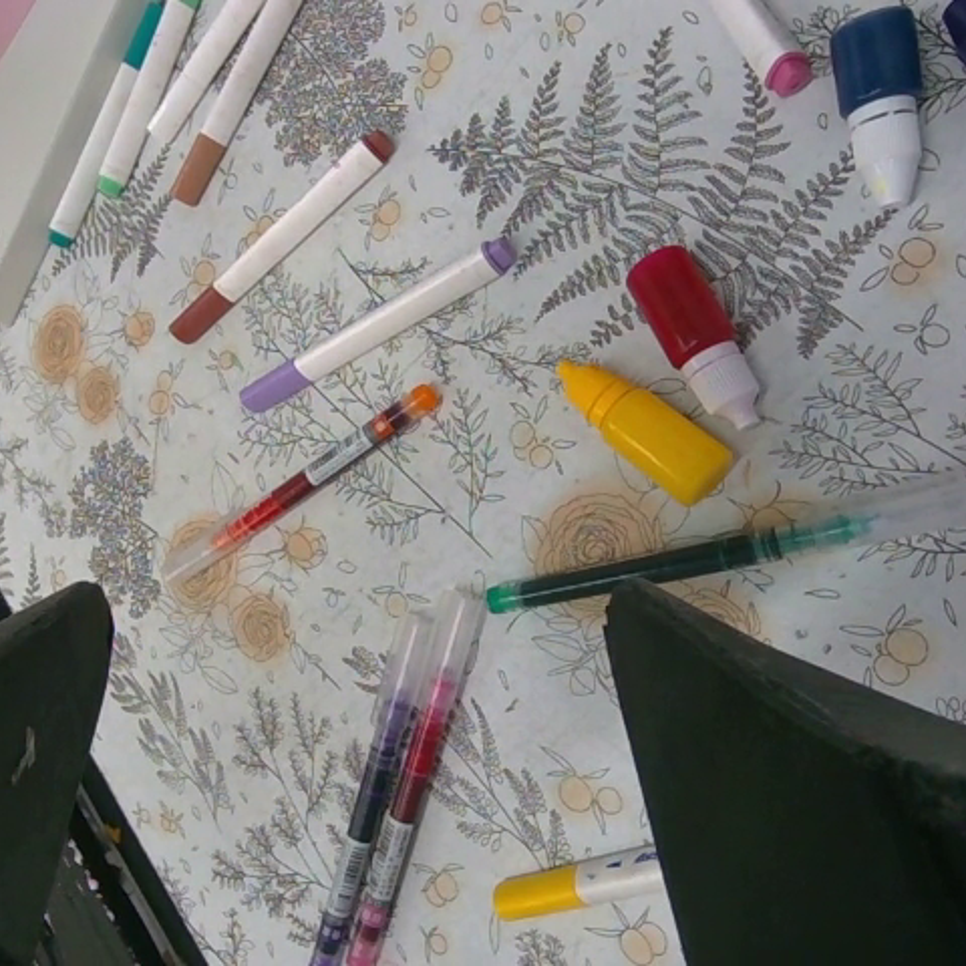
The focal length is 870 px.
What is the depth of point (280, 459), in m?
0.356
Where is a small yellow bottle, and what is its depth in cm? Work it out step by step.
Position in the image: (645, 429)
Edge pixels: (560, 365), (717, 485)
Size in the image = √((717 - 560)² + (485 - 365)²) = 198 px
Actual size ≈ 6.2 cm
Distance from the camera = focal length · actual size / size in the image = 870 · 6.2 / 198 = 27.2 cm
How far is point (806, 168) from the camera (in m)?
0.258
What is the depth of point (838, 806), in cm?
7.7
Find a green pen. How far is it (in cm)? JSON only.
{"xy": [689, 560], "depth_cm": 26.1}
